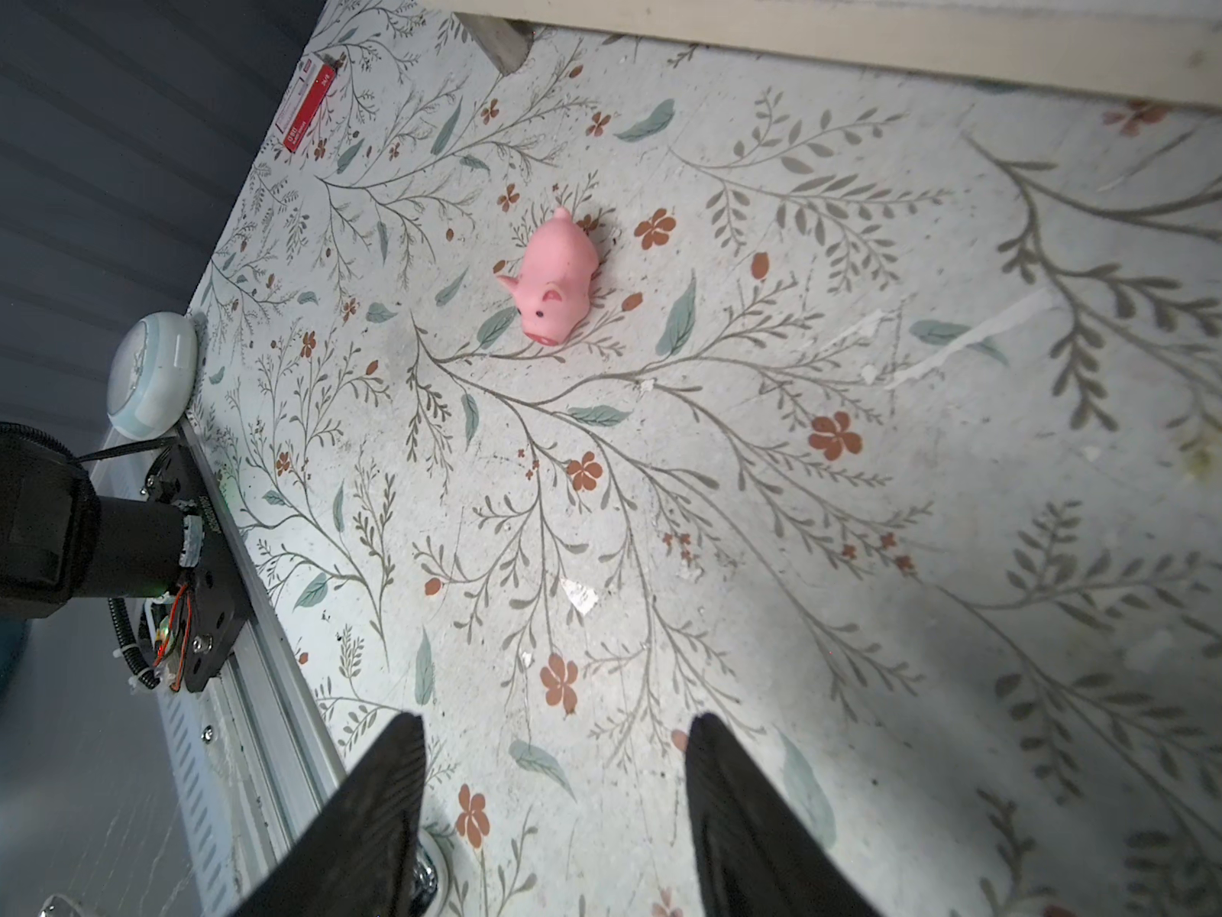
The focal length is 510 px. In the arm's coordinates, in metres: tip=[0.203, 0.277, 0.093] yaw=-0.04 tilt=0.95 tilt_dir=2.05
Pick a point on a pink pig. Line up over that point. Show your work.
Pink pig: at (549, 284)
Going straight down, the gripper lands at: (703, 693)
Gap right in the picture: about -0.036 m
Gap up in the picture: about 0.135 m
Picture right, in the arm's axes = (cos(yaw), sin(yaw)) = (cos(-0.04), sin(-0.04)) = (0.999, -0.040)
Picture up, in the arm's axes = (-sin(yaw), cos(yaw)) = (0.040, 0.999)
Move = gap right * picture right + gap up * picture up = -0.036 * (0.999, -0.040) + 0.135 * (0.040, 0.999) = (-0.031, 0.136) m
New position = tip + move = (0.203, 0.277) + (-0.031, 0.136) = (0.172, 0.413) m
Distance to move = sqrt((-0.031)^2 + 0.136^2) = 0.139 m
Lined up before the move (within 0.02 m)? 0.139 >= 0.02, so no
